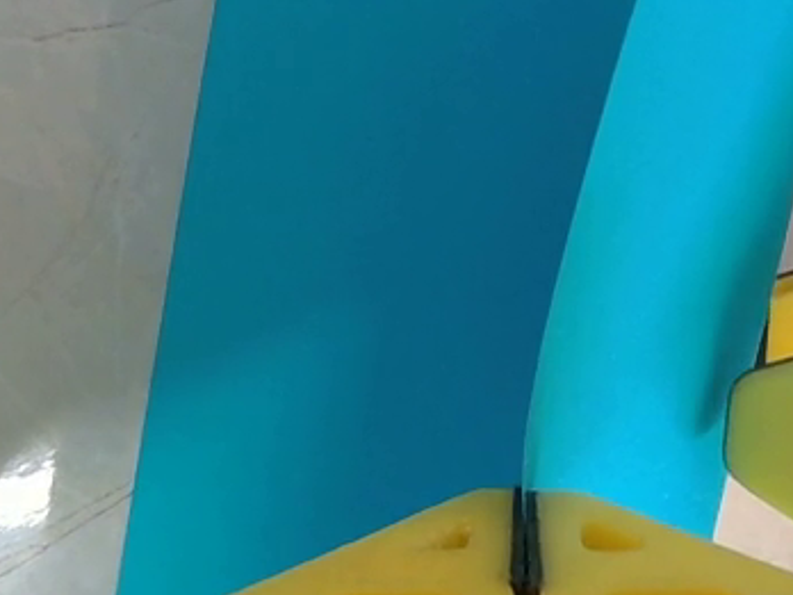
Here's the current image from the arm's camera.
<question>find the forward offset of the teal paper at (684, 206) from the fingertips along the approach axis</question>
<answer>0.03 m</answer>
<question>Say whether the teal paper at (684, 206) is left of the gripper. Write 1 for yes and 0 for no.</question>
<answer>0</answer>
